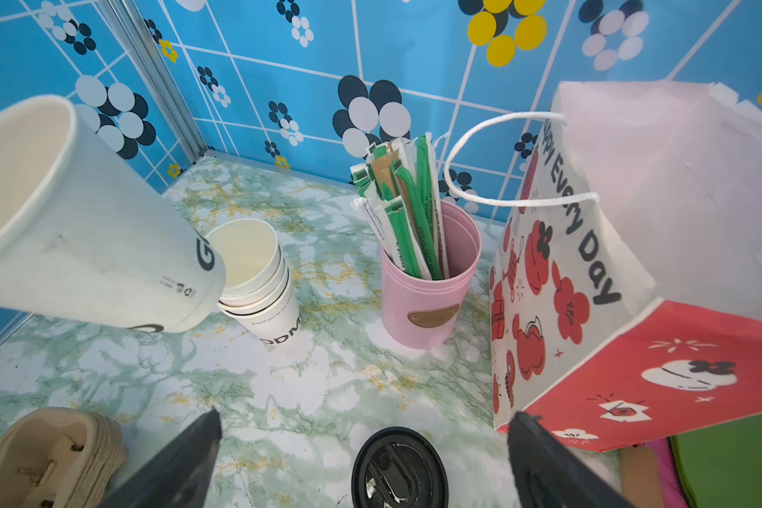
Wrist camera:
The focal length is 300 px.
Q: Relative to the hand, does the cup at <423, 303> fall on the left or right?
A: Right, that's it.
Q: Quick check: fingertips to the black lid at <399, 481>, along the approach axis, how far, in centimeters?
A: 9.6 cm along the approach axis.
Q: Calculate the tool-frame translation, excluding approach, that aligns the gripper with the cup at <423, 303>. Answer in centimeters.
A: Move the gripper 6.5 cm right and 8.8 cm down.
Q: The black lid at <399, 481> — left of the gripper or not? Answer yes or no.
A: no
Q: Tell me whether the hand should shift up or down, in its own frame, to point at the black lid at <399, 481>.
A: Move down.
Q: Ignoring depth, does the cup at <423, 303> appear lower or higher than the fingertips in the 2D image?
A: In the 2D image, the cup at <423, 303> appears higher than the fingertips.
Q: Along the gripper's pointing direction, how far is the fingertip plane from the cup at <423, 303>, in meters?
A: Roughly 0.189 m ahead of the tips.
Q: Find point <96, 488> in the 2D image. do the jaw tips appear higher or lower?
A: In the 2D image, the jaw tips appear higher than point <96, 488>.
